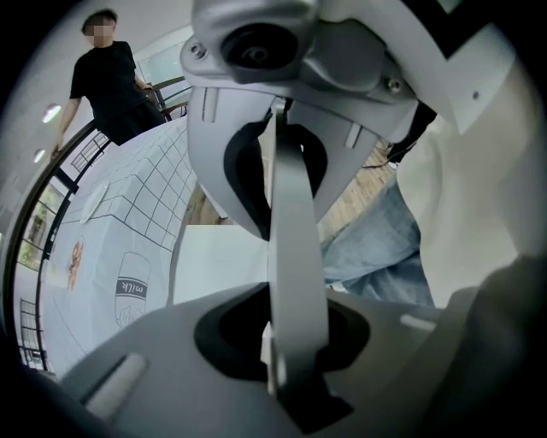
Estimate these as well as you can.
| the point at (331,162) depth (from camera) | 62 millimetres |
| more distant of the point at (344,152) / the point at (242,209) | the point at (242,209) |
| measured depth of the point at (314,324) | 44 millimetres |
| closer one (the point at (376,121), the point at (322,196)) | the point at (376,121) |
